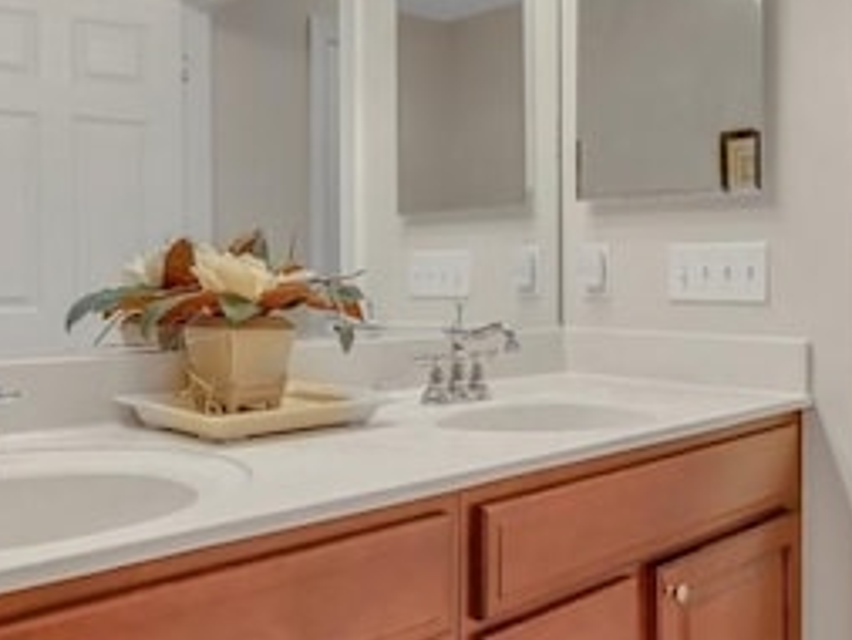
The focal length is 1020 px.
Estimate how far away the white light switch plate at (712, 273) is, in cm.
190.9
